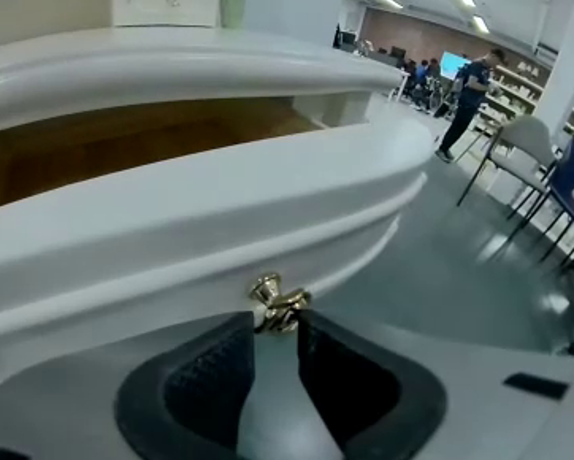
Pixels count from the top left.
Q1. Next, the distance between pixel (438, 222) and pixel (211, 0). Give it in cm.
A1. roughly 168.1 centimetres

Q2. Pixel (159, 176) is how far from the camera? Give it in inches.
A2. roughly 3.4 inches

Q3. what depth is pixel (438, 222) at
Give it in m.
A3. roughly 1.465 metres

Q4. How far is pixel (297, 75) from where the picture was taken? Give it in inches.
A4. roughly 5.8 inches

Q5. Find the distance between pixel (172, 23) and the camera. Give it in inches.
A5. roughly 10.2 inches

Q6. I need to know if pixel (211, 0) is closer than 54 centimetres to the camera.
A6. yes

